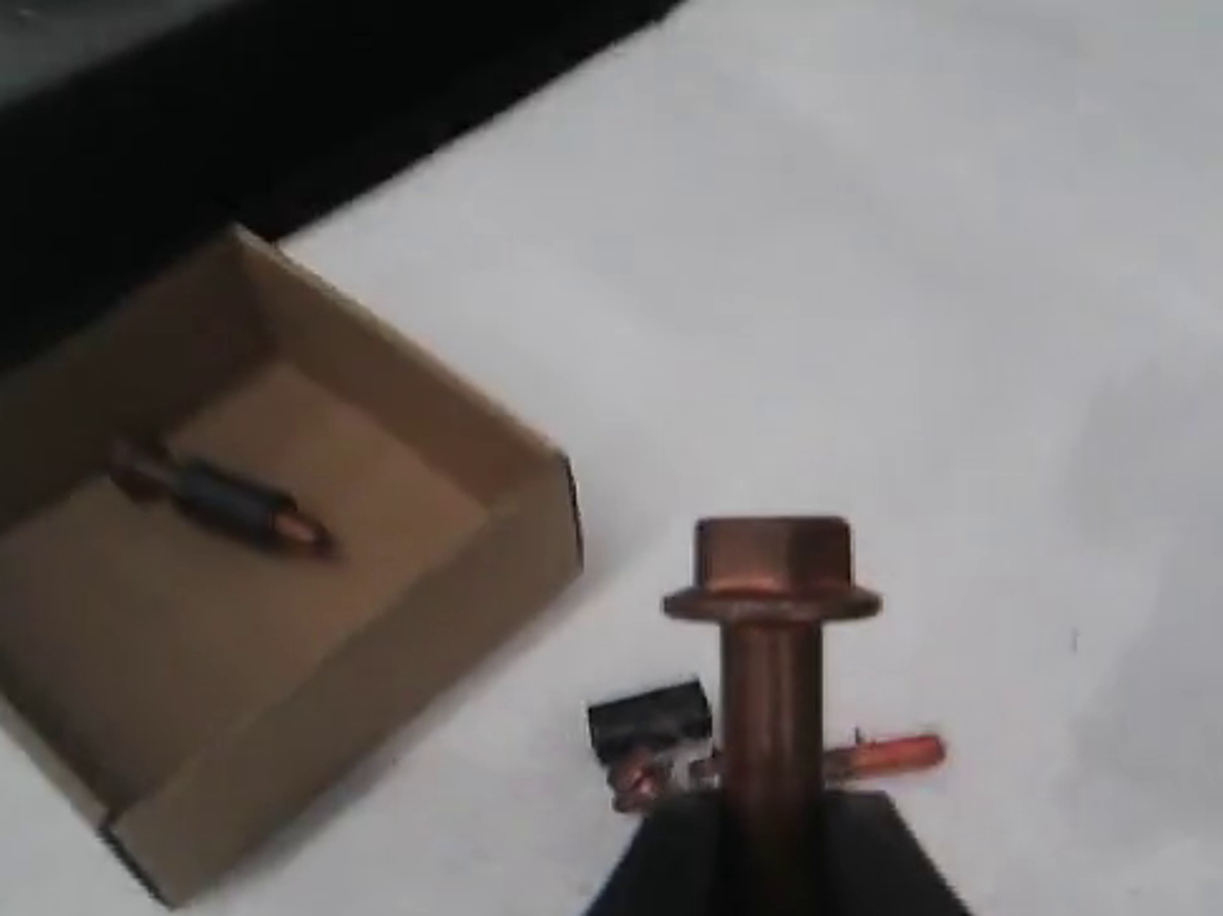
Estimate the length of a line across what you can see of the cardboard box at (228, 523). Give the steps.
Real span ≈ 13.1 cm
Endpoints: (0, 718), (427, 354)
Apparent span = √((427 − 0)² + (718 − 354)²) = 561 px
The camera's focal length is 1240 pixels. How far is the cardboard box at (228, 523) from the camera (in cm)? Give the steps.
Distance from the camera = focal length × real span ÷ apparent span = 1240 × 13.1 ÷ 561 = 29.0 cm
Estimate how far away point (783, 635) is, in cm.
10.8
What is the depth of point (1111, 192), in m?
0.410
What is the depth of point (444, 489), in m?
0.357
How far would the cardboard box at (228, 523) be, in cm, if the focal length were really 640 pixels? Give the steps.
Distance from the camera = focal length × real span ÷ apparent span = 640 × 13.1 ÷ 561 = 14.9 cm
